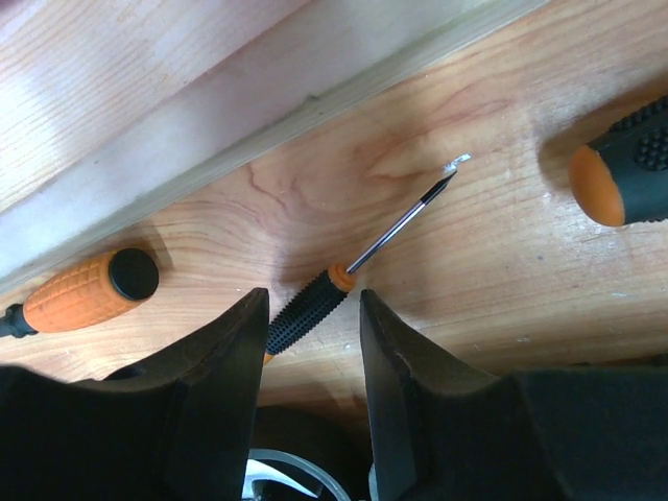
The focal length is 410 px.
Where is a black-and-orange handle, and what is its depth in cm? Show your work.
Position in the image: (618, 174)
Endpoints: (618, 122), (618, 225)
Span in pixels = 225 - 122 = 103 px
Physical span ~ 2.5 cm
Distance = focal length * physical span / span in pixels = 410 * 2.5 / 103 = 10.0 cm
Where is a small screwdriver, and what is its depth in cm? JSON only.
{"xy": [328, 289], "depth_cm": 14.4}
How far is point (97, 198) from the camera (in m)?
0.103
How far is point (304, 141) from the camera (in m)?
0.137
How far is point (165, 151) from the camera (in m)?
0.093
